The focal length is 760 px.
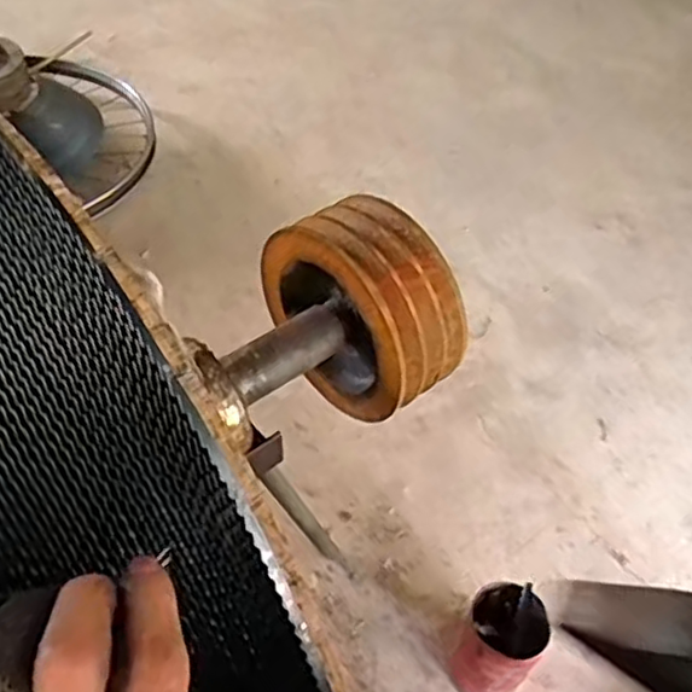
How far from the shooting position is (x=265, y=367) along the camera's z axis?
64.1 cm

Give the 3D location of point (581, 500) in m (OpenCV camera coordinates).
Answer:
(0.326, 0.213, 1.057)

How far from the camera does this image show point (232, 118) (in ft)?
5.37

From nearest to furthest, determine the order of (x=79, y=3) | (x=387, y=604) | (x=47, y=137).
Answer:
(x=387, y=604)
(x=47, y=137)
(x=79, y=3)

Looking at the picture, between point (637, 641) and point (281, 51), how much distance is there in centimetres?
190.9

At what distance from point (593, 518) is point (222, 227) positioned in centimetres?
83.1

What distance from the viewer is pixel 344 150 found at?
1.60 m

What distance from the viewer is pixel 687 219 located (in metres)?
1.50

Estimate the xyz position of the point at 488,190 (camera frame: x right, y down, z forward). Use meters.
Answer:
(0.293, -0.321, 1.543)

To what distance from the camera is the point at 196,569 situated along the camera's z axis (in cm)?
32.2

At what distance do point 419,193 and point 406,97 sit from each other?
0.36m

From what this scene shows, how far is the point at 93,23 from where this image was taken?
1.88 metres

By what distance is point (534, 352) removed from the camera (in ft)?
4.07

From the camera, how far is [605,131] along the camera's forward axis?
1785 millimetres

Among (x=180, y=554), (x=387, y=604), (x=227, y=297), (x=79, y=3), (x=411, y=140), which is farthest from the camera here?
(x=79, y=3)

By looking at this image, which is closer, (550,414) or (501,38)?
(550,414)

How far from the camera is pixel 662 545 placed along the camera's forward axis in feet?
3.35

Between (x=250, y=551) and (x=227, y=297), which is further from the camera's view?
(x=227, y=297)

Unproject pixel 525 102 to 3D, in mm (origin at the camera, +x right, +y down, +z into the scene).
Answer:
(444, -602, 1836)

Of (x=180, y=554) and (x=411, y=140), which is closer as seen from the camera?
(x=180, y=554)

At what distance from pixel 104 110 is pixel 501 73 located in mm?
977

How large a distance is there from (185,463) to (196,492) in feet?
0.04

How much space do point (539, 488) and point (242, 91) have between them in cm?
114.7
